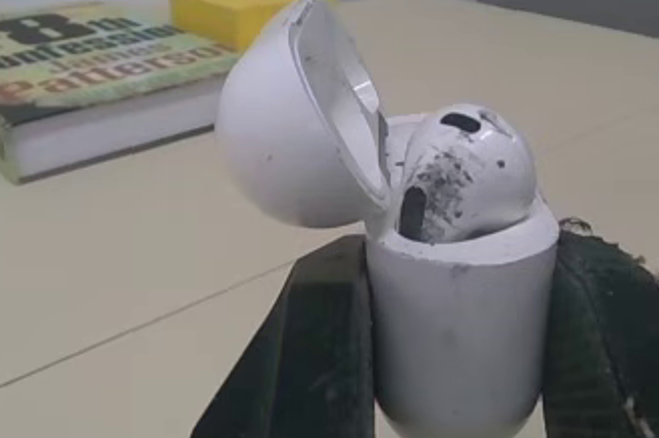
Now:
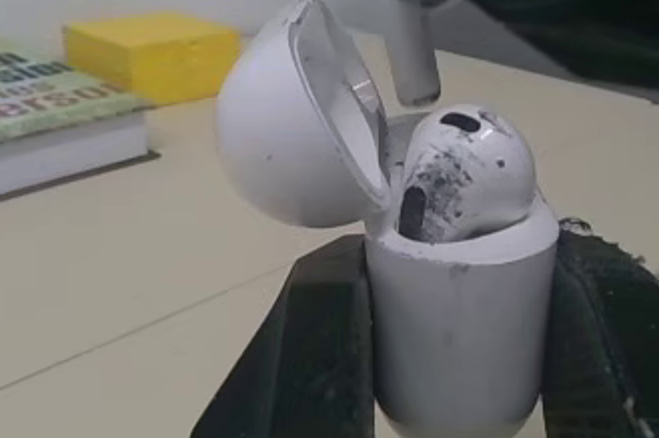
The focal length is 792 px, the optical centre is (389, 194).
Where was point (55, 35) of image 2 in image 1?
[162, 0]
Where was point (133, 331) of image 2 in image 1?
[275, 267]
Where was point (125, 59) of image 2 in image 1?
[232, 21]
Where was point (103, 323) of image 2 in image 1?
[246, 260]
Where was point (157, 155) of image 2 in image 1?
hidden
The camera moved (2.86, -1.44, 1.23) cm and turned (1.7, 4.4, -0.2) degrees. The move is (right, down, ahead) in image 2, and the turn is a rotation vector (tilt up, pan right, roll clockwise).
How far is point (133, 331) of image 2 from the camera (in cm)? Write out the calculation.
Same point in image 1: (275, 267)
Lens distortion: small
Without the rotation = (275, 267) rotated by (-1.7, -4.4, 0.2) degrees = (211, 291)
Parallax in x = 211 - 133 = 78 px
Pixels from centre = 211 - 389 = -178 px
Depth = (focal length * move right - pixels from centre * move ahead) / parallax = (792 * 2.86 - (-178) * 1.23) / 78 = (2265.12 - (-218.94)) / 78 = 2484.06 / 78 = 31.8 cm
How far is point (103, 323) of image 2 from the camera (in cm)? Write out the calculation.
Same point in image 1: (246, 260)
Lens distortion: small
Without the rotation = (246, 260) rotated by (-1.7, -4.4, 0.2) degrees = (181, 284)
Parallax in x = 181 - 103 = 78 px
Pixels from centre = 181 - 389 = -208 px
Depth = (focal length * move right - pixels from centre * move ahead) / parallax = (792 * 2.86 - (-208) * 1.23) / 78 = (2265.12 - (-255.84)) / 78 = 2520.96 / 78 = 32.3 cm
